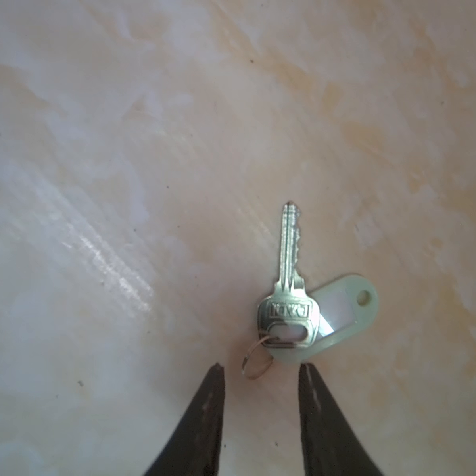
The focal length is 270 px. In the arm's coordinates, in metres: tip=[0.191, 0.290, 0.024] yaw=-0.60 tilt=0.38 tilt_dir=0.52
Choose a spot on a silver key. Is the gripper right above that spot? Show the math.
Silver key: pixel (287, 308)
Spot straight below the gripper: (255, 359)
Offset right in the image ≈ 0.013 m
Offset up in the image ≈ 0.020 m
Image right, in the arm's axes = (cos(yaw), sin(yaw)) = (cos(-0.60), sin(-0.60)) = (0.825, -0.565)
Image up, in the arm's axes = (-sin(yaw), cos(yaw)) = (0.565, 0.825)
Move = offset right × image right + offset up × image up = 0.013 × (0.825, -0.565) + 0.020 × (0.565, 0.825) = (0.022, 0.009) m
New position = tip + move = (0.191, 0.290) + (0.022, 0.009) = (0.213, 0.299) m
Distance to move = √(0.022² + 0.009²) = 0.024 m
Lined up (within 0.02 m)? 0.024 ≥ 0.02, so no
